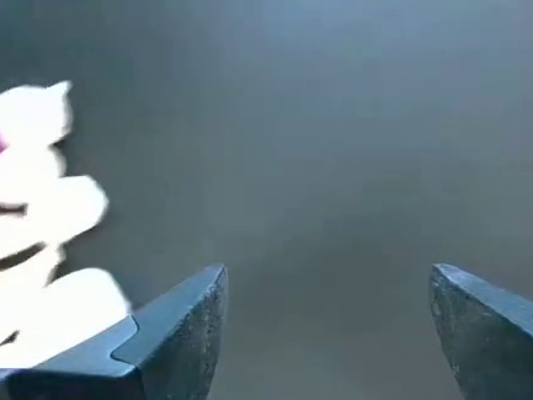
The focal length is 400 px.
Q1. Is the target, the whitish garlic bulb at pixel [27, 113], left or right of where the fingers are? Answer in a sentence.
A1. To line up with the whitish garlic bulb at pixel [27, 113], the gripper must shift left.

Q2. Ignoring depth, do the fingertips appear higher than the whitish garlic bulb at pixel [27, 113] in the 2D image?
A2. No.

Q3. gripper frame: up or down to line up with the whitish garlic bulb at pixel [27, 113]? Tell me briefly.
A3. Move up.

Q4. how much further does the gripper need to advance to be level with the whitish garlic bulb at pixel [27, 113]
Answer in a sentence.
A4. To be level with the whitish garlic bulb at pixel [27, 113], the gripper must still advance 5.8 inches.

